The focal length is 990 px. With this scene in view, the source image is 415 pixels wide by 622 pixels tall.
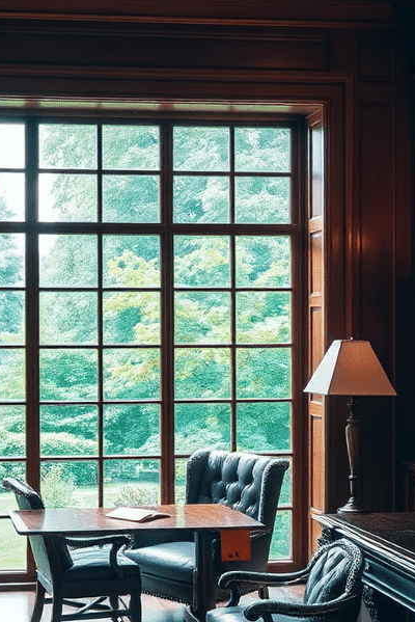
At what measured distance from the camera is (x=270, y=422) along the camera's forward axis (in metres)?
6.94

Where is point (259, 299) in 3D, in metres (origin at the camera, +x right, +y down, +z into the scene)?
(0.35, -0.08, 6.96)

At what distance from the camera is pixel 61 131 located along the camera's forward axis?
6679mm

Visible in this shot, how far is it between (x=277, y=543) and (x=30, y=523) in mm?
2247

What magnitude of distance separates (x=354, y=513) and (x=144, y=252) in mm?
2795

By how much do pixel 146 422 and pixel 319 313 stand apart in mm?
1363

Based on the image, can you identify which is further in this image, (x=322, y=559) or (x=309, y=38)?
(x=309, y=38)

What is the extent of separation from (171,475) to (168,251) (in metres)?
1.52

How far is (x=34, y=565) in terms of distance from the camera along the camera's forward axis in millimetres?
6275

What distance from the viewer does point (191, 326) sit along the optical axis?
269 inches

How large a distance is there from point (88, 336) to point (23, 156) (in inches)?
51.2

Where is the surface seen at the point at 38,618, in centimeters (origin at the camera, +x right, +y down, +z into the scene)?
(-95, 174, 551)

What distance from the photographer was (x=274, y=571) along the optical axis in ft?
22.4

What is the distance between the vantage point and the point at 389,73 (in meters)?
6.66

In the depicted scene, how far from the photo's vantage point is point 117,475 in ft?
21.9

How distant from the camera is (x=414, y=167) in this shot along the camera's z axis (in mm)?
6632

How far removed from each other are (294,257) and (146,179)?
1166 mm

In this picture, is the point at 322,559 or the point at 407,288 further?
the point at 407,288

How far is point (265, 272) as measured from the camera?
6983mm

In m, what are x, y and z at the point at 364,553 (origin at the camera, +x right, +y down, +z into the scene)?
(0.63, 0.99, 4.14)
